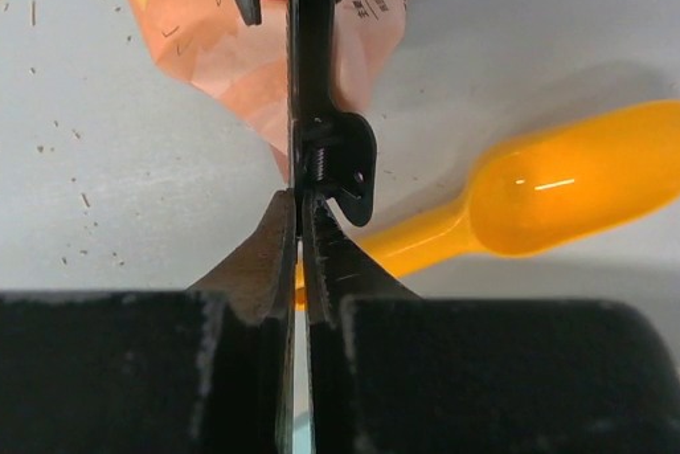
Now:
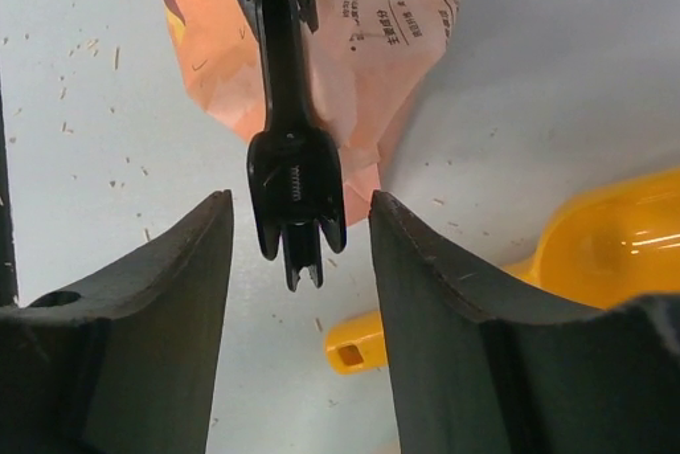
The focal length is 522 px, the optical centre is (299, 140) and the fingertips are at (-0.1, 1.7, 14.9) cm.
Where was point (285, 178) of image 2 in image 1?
[314, 159]
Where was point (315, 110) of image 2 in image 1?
[342, 96]
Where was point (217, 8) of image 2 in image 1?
out of view
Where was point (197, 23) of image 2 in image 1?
out of view
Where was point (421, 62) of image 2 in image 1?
[390, 37]
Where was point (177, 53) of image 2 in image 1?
[139, 17]
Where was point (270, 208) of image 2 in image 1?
[304, 186]
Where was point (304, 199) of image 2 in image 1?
[326, 178]
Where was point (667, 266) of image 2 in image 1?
[560, 200]
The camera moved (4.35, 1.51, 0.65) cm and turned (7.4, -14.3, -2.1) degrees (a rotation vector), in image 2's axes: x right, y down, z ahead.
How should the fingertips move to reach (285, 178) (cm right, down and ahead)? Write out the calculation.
Same point in image 1: (314, 159)
Lens distortion: small
Without the rotation = (314, 159) rotated by (-7.4, 14.3, 2.1) degrees = (447, 233)
Parallax in x = 447 - 285 = 162 px
Pixels from centre = 447 - 299 = 148 px
Depth = (focal length * move right - pixels from centre * move ahead) / parallax = (522 * 4.35 - 148 * 0.65) / 162 = (2270.7 - 96.2) / 162 = 2174.5 / 162 = 13.4 cm
Right of the camera = (x - centre x) * depth / focal length = (285 - 299) * 13.4 / 522 = -0.4 cm
Down from the camera = (y - centre y) * depth / focal length = (178 - 140) * 13.4 / 522 = 1.0 cm
From the fingertips = (right, down, depth) - fingertips = (-0.4, 1.0, 13.4) - (-0.1, 1.7, 14.9) = (-0.3, -0.7, -1.5) cm
Between the fingers? maybe
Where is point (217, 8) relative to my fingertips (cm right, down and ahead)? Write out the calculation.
Same point in image 1: out of view, so can't triangulate
Depth by eye ~ 21.1 cm
Right of the camera = (x - centre x) * depth / focal length = (217 - 299) * 21.1 / 522 = -3.3 cm
Down from the camera = (y - centre y) * depth / focal length = (8 - 140) * 21.1 / 522 = -5.3 cm
From the fingertips = (right, down, depth) - fingertips = (-3.3, -5.3, 21.1) - (-0.1, 1.7, 14.9) = (-3.2, -7.0, 6.2) cm
Between the fingers? no
